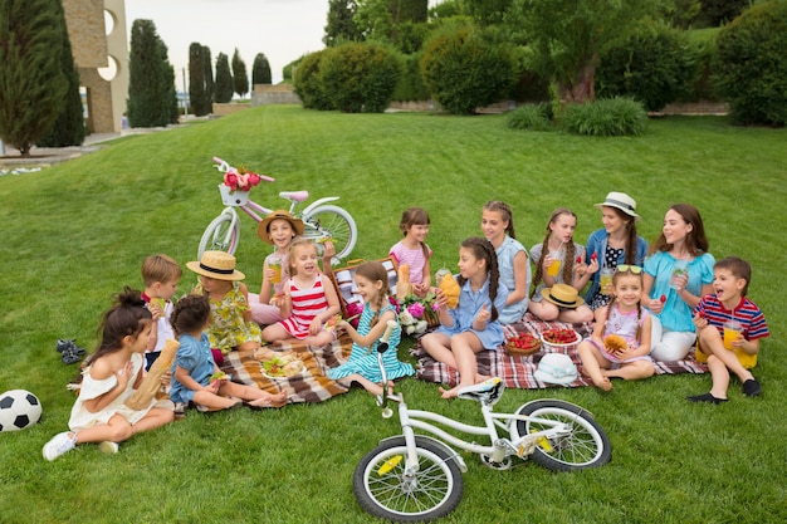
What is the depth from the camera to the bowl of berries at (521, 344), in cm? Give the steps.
Edges: (505, 344), (541, 344)
Physical size across the line of sight ≈ 32.0 cm
Size in pixels = 541 - 505 = 36 px
Focal length ≈ 580 px
Distance = focal length * physical size / size in pixels = 580 * 32.0 / 36 = 515.6 cm
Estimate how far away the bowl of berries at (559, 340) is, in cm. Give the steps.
Edges: (541, 336), (581, 339)
Physical size across the line of sight ≈ 37.4 cm
Size in pixels = sqrt((581 - 541)^2 + (339 - 336)^2) = 40 px
Distance = focal length * physical size / size in pixels = 580 * 37.4 / 40 = 542.3 cm
